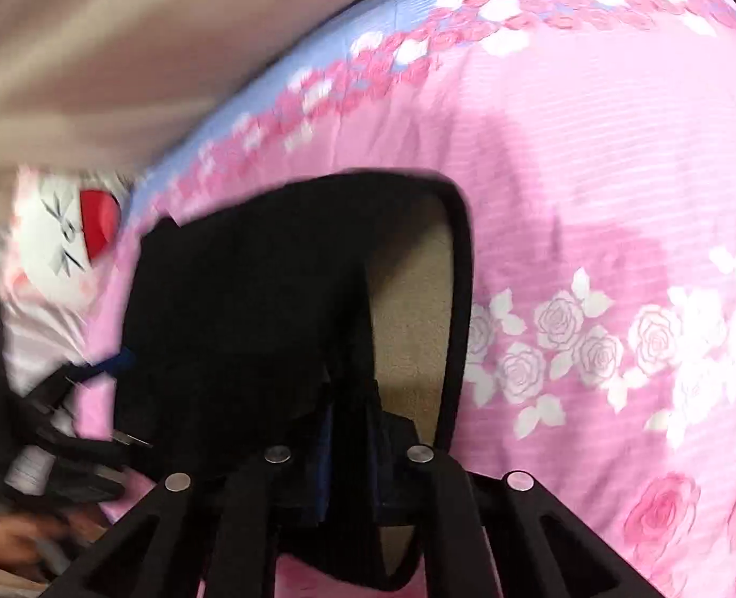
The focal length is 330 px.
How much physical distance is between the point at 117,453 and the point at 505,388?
22.5 centimetres

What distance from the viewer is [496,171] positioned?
160mm

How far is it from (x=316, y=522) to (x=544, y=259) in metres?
0.138

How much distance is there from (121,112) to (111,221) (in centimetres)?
35.9

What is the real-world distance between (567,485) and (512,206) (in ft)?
0.435

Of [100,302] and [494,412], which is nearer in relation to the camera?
[494,412]

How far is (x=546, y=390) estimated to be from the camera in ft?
0.394

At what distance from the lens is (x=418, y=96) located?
0.675ft

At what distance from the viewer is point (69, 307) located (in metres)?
0.548

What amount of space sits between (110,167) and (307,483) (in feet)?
2.385

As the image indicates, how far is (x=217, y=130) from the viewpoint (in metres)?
0.405

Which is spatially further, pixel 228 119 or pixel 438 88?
pixel 228 119

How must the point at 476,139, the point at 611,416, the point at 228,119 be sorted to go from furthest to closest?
1. the point at 228,119
2. the point at 476,139
3. the point at 611,416

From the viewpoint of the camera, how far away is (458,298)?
0.151 metres

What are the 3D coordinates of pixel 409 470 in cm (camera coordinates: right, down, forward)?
(1.1, 4.3, 7.4)

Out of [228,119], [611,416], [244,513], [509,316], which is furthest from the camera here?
[228,119]

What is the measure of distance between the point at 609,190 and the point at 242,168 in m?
0.338

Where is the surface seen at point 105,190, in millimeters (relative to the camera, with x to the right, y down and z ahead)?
(-591, -254, 537)

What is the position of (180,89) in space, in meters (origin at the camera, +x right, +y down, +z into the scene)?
(-0.235, -0.273, 0.305)

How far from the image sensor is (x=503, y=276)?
5.70 inches

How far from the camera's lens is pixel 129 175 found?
543mm

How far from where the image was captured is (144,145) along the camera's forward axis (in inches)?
16.75

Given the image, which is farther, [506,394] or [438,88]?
[438,88]
